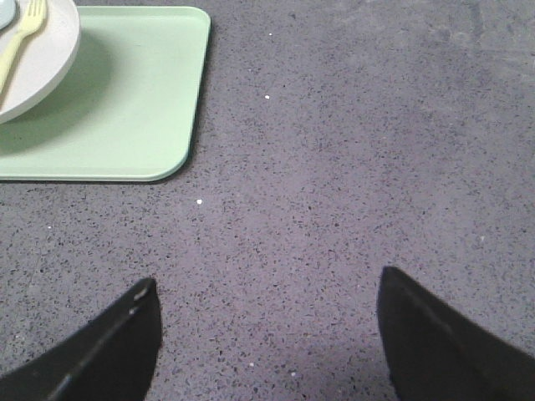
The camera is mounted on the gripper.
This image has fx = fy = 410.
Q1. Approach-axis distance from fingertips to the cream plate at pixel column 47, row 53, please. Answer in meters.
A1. Something like 0.318 meters.

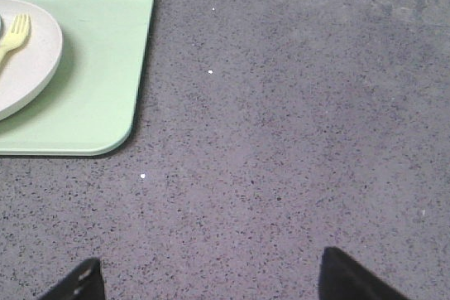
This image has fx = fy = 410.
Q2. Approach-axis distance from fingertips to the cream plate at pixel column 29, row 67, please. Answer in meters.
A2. Something like 0.344 meters.

